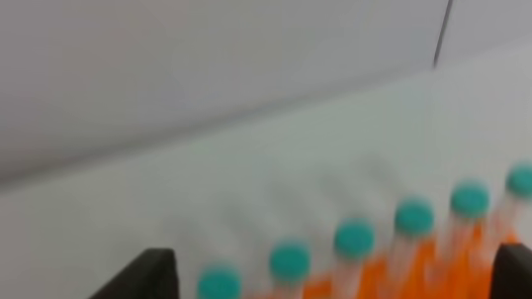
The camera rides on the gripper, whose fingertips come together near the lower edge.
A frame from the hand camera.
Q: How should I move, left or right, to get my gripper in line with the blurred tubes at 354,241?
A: right
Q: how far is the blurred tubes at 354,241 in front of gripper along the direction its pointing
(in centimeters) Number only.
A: 16.9
